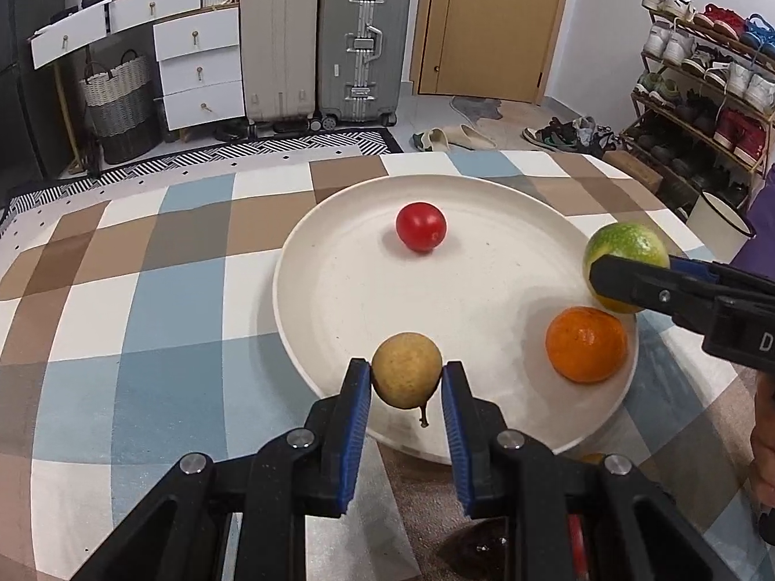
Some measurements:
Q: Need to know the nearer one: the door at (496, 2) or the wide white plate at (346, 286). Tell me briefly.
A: The wide white plate, I think.
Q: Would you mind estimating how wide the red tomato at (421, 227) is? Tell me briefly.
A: Around 3.3 cm, I'd say.
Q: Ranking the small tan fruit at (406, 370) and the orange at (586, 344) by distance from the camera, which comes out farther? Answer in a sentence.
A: It would be the orange.
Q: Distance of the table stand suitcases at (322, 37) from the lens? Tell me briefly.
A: 130.7 cm, roughly.
